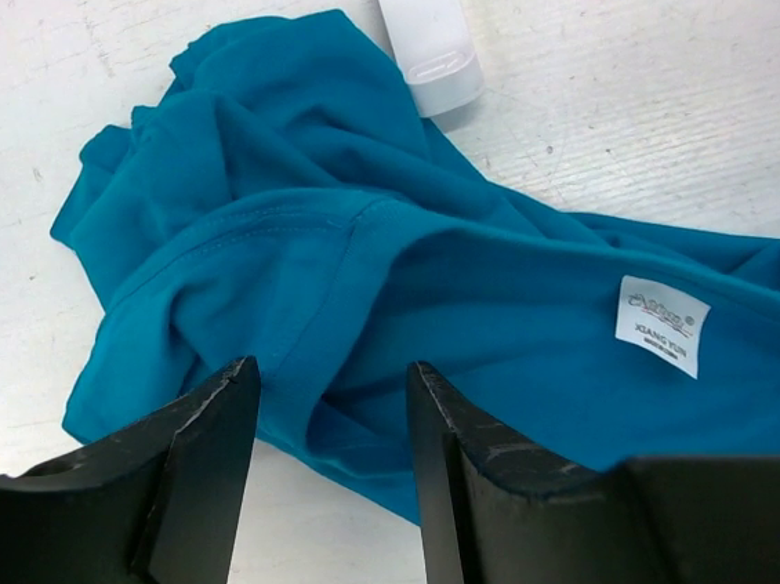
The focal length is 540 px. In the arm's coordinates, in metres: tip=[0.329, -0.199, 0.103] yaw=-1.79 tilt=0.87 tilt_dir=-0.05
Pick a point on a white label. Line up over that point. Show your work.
White label: pixel (659, 318)
Spot straight below the gripper: (334, 369)
Offset right in the image: about 0.092 m
Offset up in the image: about 0.015 m
Image right, in the arm's axes = (cos(yaw), sin(yaw)) = (cos(-1.79), sin(-1.79)) = (-0.217, -0.976)
Image up, in the arm's axes = (-sin(yaw), cos(yaw)) = (0.976, -0.217)
Move = offset right * image right + offset up * image up = 0.092 * (-0.217, -0.976) + 0.015 * (0.976, -0.217) = (-0.005, -0.093) m
New position = tip + move = (0.329, -0.199) + (-0.005, -0.093) = (0.324, -0.292) m
Length of the move = sqrt((-0.005)^2 + (-0.093)^2) = 0.093 m
Lined up before moving (within 0.02 m)? 0.093 >= 0.02, so no
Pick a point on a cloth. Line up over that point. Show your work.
Cloth: pixel (279, 216)
Spot straight below the gripper: (334, 369)
Offset right in the image: about -0.017 m
Offset up in the image: about 0.044 m
Image right, in the arm's axes = (cos(yaw), sin(yaw)) = (cos(-1.79), sin(-1.79)) = (-0.217, -0.976)
Image up, in the arm's axes = (-sin(yaw), cos(yaw)) = (0.976, -0.217)
Move = offset right * image right + offset up * image up = -0.017 * (-0.217, -0.976) + 0.044 * (0.976, -0.217) = (0.047, 0.007) m
New position = tip + move = (0.329, -0.199) + (0.047, 0.007) = (0.376, -0.192) m
Length of the move = sqrt(0.047^2 + 0.007^2) = 0.048 m
Lined up before moving (within 0.02 m)? 0.048 >= 0.02, so no
